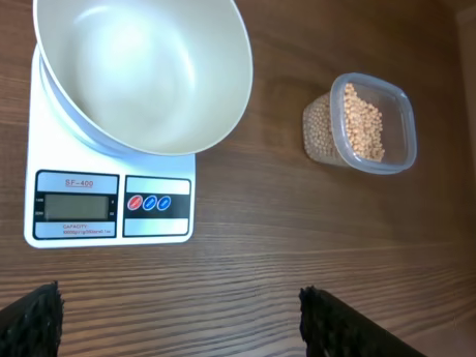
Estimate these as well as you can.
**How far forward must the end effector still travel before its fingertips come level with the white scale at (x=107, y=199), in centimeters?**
approx. 18.3 centimeters

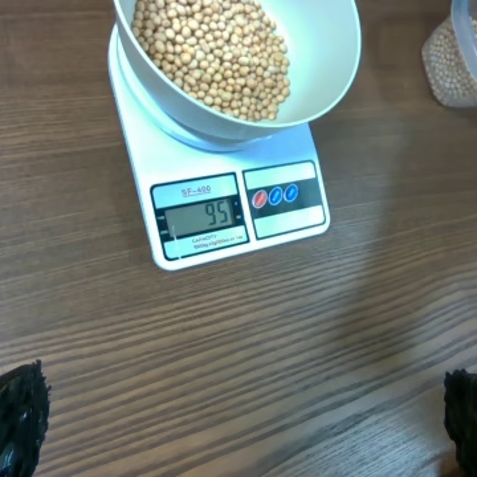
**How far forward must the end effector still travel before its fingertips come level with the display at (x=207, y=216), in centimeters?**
approx. 22.2 centimeters

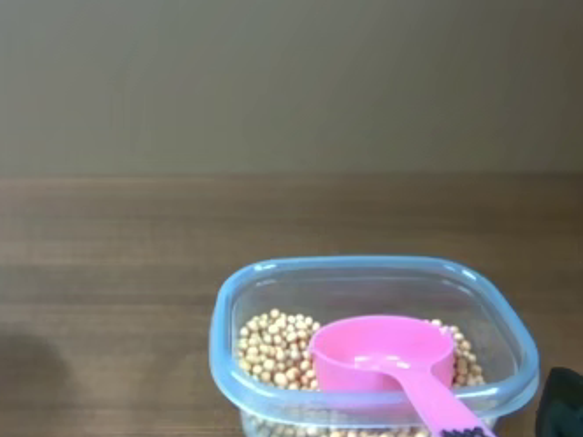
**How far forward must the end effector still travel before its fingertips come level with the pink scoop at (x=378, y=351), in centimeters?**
approx. 18.5 centimeters

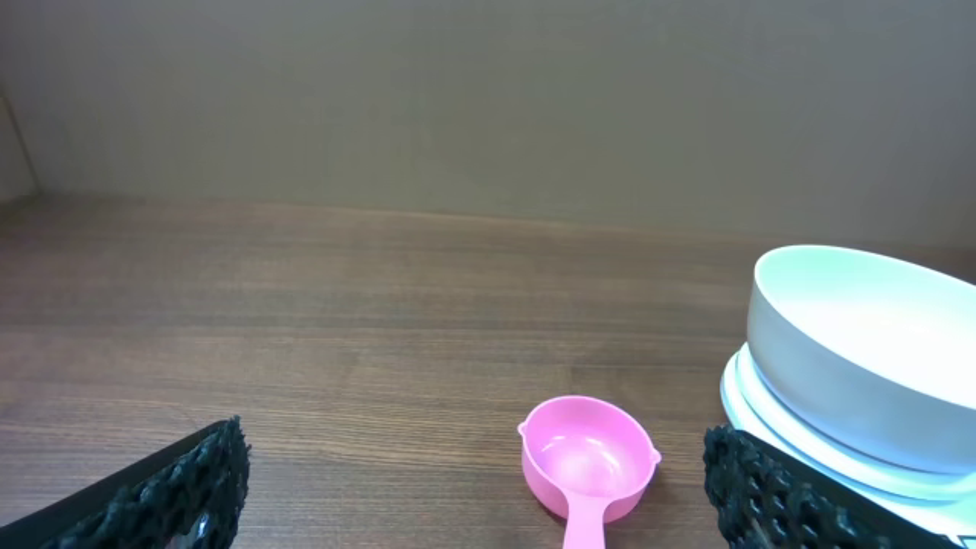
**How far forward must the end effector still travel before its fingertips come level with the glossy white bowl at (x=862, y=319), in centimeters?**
approx. 23.7 centimeters

